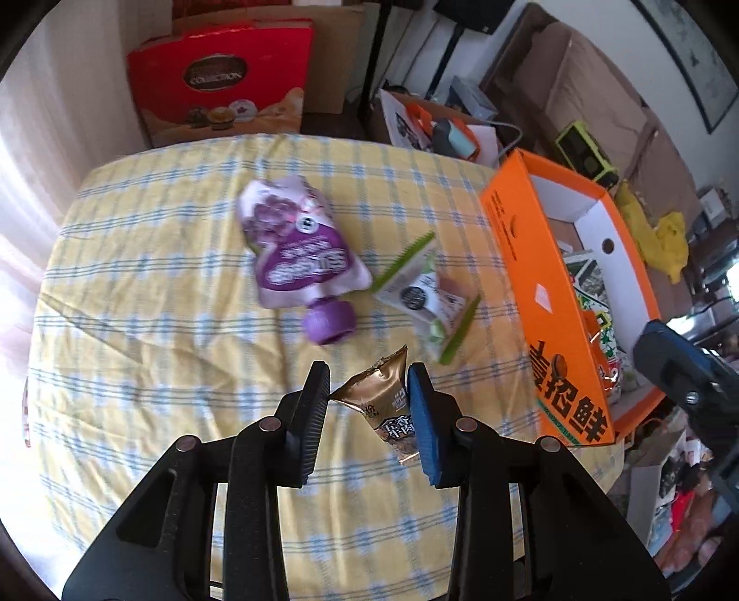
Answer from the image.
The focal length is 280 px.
(1) At what distance from the camera does the spot at pixel (365,459) appear? No need to be exact.
Solution: Around 15 centimeters
(2) At what distance from the camera does the spot at pixel (408,54) appear? No need to be exact.
Solution: Around 66 centimeters
(3) At what distance from the camera does the spot at pixel (326,473) appear? No need to be exact.
Solution: Around 14 centimeters
(4) At what distance from the camera does the spot at pixel (357,334) appear? No need to be exact.
Solution: Around 18 centimeters
(5) At what distance from the camera does the spot at pixel (203,441) appear? No need to be exact.
Solution: Around 13 centimeters
(6) At what distance from the camera does the spot at pixel (517,166) appear? No need to be exact.
Solution: Around 20 centimeters
